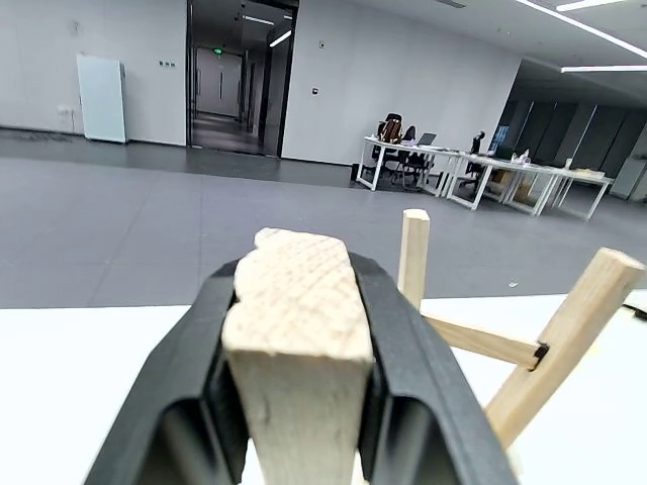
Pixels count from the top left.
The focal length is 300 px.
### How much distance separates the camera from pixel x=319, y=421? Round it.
That's 7cm.

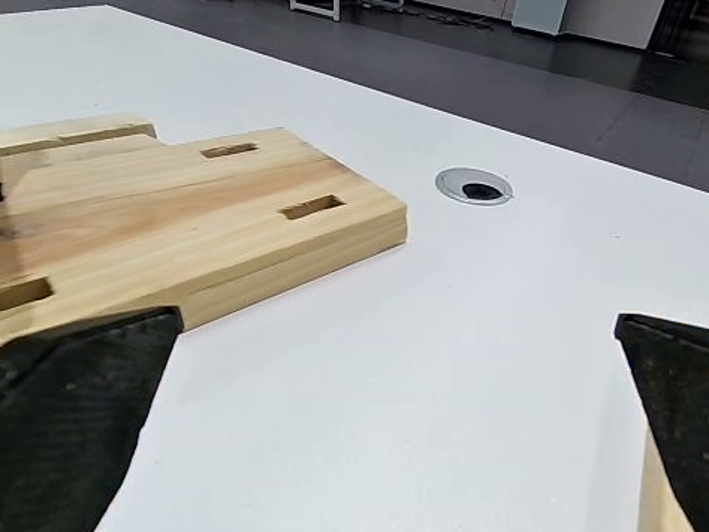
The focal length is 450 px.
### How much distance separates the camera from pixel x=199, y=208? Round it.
That's 24cm.

